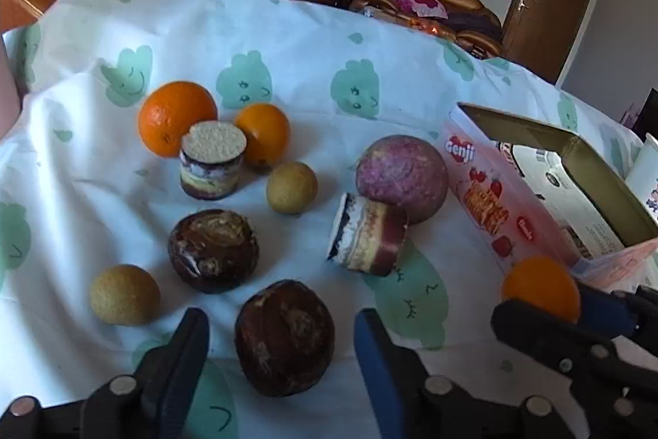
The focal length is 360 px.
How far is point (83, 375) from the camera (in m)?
0.108
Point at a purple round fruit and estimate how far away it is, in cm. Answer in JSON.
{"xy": [401, 176], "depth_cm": 16.4}
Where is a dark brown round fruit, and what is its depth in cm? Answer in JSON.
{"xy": [285, 348], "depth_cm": 10.9}
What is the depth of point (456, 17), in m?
2.750
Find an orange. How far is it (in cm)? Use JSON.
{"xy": [539, 283], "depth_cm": 11.1}
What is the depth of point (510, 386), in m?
0.129
